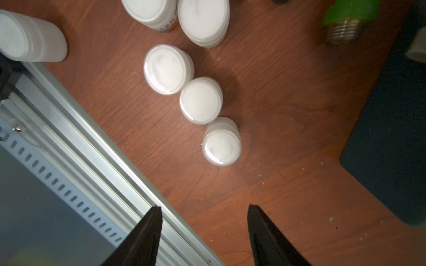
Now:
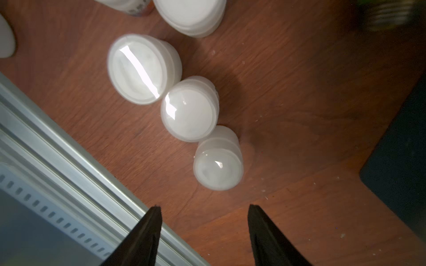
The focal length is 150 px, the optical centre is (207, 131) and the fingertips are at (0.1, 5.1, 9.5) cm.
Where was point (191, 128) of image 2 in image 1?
[202, 112]
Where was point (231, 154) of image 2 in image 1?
[232, 134]
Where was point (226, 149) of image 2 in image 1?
[228, 130]
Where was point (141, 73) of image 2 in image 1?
[167, 72]
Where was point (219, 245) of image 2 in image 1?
[221, 230]
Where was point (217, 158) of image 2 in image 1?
[221, 137]
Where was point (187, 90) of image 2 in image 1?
[200, 84]
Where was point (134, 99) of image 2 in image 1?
[160, 91]
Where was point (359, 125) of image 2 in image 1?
[334, 117]
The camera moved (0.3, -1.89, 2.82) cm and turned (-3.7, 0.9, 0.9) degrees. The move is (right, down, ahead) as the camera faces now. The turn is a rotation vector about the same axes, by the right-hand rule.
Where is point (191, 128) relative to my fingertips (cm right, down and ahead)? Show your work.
Same point in image 1: (202, 112)
Lens distortion: small, but non-square pixels can throw off triangulation
Estimated depth: about 8.7 cm
Right of the camera = (x - centre x) * depth / focal length = (191 - 207) * 8.7 / 150 = -0.9 cm
Down from the camera = (y - centre y) * depth / focal length = (128 - 131) * 8.7 / 150 = -0.2 cm
From the fingertips = (right, down, depth) - fingertips = (-0.9, -0.2, 8.7) - (0.1, 5.1, 9.5) = (-1.0, -5.3, -0.8) cm
Between the fingers? no
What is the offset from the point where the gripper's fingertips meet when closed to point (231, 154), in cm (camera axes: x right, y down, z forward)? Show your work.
Same point in image 1: (232, 134)
Lens distortion: small
Corrected for the turn = (232, 134) rotated by (3.7, -0.9, -0.9) degrees = (230, 124)
Disparity in y = 124 - 154 = -30 px
Pixels from centre = 124 - 131 = -7 px
Depth = (focal length * move down - pixels from centre * move ahead) / disparity = (150 * (-1.89) - (-7) * 2.82) / (-30) = (-283.5 - (-19.74)) / (-30) = -263.76 / (-30) = 8.8 cm
Right of the camera = (x - centre x) * depth / focal length = (231 - 207) * 8.8 / 150 = 1.4 cm
Down from the camera = (y - centre y) * depth / focal length = (154 - 131) * 8.8 / 150 = 1.3 cm
From the fingertips = (right, down, depth) - fingertips = (1.4, 1.3, 8.8) - (0.1, 5.1, 9.5) = (1.3, -3.8, -0.7) cm
Between the fingers? no
